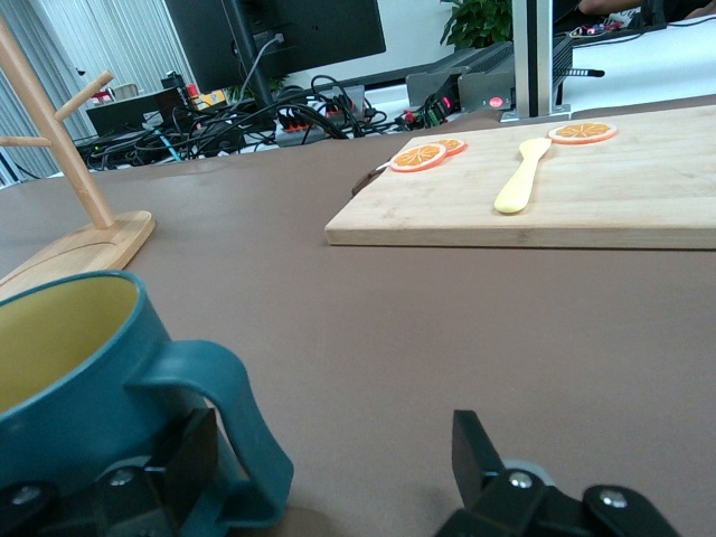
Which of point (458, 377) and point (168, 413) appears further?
point (458, 377)

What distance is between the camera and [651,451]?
156 millimetres

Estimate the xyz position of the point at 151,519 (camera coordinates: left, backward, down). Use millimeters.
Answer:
(43, -88, 51)

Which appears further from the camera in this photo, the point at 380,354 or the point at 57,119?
the point at 57,119

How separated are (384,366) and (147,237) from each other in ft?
1.207

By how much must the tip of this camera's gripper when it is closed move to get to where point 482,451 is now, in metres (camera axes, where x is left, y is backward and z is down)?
(-0.045, 0.041, -0.011)

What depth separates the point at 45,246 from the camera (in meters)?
0.543

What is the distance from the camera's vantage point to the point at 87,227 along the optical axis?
53.3 cm

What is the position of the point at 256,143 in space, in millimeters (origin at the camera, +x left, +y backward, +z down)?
(195, -808, -242)

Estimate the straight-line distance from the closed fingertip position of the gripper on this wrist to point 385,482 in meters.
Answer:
0.029

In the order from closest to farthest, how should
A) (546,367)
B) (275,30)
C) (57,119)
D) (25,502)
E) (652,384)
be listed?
1. (25,502)
2. (652,384)
3. (546,367)
4. (57,119)
5. (275,30)

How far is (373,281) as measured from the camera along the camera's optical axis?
299mm

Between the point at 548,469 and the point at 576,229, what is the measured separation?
0.541 ft

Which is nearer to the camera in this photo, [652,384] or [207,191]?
[652,384]

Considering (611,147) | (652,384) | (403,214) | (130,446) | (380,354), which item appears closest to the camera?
(130,446)

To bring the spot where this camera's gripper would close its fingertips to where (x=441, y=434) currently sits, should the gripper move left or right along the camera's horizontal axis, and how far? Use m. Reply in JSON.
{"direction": "right", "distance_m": 0.044}

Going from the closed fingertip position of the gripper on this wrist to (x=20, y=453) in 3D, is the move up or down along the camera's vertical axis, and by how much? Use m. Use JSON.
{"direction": "up", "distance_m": 0.020}

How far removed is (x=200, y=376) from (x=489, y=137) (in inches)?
16.94

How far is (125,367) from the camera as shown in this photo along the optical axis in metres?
0.117

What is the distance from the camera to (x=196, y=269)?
1.257 ft

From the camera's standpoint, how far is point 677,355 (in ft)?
0.624

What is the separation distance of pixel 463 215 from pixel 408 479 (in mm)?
201

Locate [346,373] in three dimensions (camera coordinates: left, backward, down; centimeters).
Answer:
(0.8, -22.8, 5.2)

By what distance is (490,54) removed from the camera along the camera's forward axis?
76.4 cm

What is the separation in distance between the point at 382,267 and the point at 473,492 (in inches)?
8.00

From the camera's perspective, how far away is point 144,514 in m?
0.092

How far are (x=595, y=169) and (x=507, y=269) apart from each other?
0.133m
